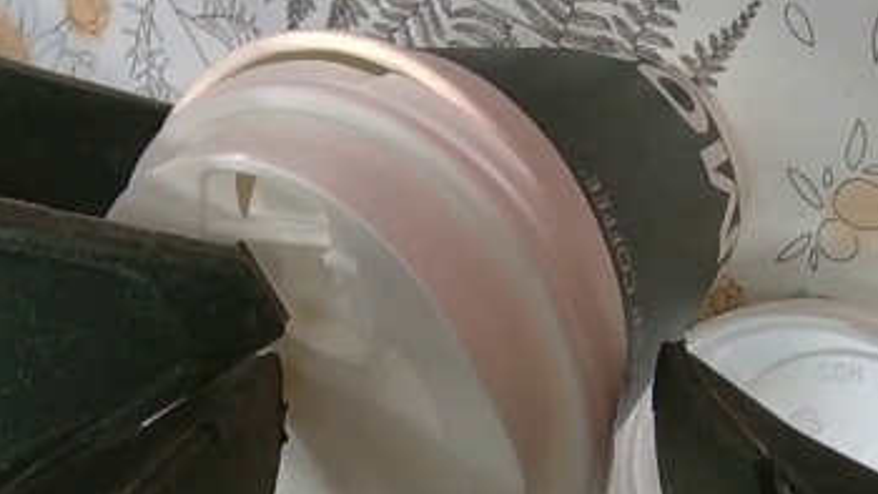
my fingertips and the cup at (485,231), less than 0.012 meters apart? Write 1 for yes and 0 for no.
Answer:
0
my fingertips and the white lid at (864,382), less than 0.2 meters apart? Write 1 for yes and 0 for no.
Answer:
1
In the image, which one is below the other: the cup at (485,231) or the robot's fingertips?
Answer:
the robot's fingertips
